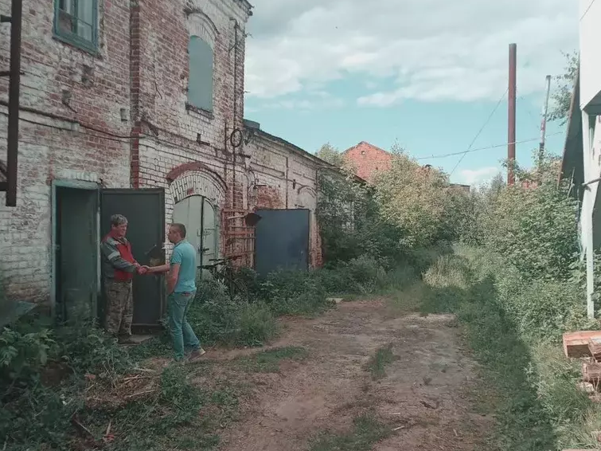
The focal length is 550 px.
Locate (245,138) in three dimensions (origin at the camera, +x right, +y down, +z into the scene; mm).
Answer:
(-1212, -1917, 12074)

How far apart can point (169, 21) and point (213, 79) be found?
167 centimetres

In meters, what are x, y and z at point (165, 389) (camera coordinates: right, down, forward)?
(-1.21, 1.46, 4.82)

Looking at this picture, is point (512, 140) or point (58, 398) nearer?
point (58, 398)

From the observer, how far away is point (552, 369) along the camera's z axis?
17.9 ft

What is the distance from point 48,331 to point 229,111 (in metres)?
7.20

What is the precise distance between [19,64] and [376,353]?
5389 millimetres

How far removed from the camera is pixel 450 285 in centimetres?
1377

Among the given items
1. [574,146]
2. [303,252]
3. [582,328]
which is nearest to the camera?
[582,328]

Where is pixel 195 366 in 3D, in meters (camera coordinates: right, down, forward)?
(-1.22, 1.63, 6.27)

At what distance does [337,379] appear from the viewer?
616 cm

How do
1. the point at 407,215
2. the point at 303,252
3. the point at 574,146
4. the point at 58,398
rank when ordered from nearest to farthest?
the point at 58,398, the point at 574,146, the point at 303,252, the point at 407,215

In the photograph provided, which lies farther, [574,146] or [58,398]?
[574,146]

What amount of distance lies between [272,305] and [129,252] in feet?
12.3

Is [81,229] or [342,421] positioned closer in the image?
[342,421]

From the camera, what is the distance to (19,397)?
4.59 m

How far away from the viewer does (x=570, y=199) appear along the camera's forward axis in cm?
895

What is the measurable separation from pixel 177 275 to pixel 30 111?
2.51 meters

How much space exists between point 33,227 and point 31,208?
8.9 inches

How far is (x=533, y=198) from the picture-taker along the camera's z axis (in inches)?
373

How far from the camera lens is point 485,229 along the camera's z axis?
69.3ft

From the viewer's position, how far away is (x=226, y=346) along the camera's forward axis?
24.1ft

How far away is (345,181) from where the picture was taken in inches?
737
